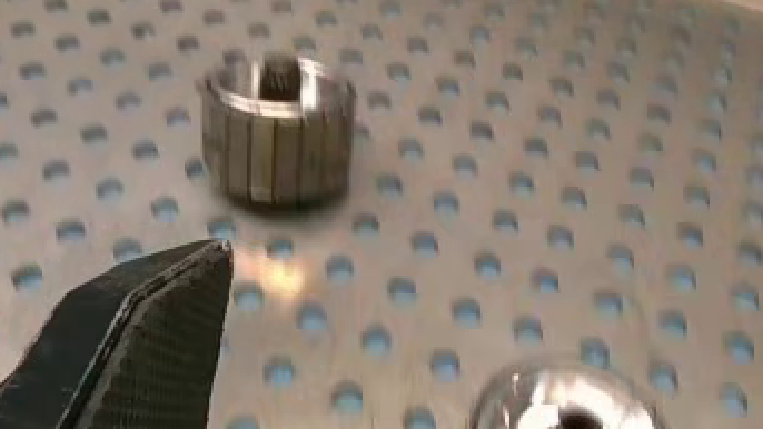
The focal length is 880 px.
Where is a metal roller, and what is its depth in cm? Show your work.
Position in the image: (279, 114)
Endpoints: (279, 54), (279, 205)
Apparent size = 205 − 54 = 151 px
Physical size ≈ 3.5 cm
Depth = focal length × physical size / apparent size = 880 × 3.5 / 151 = 20.4 cm
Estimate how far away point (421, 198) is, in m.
0.221
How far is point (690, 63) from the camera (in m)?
0.275
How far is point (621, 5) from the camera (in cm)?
29.5
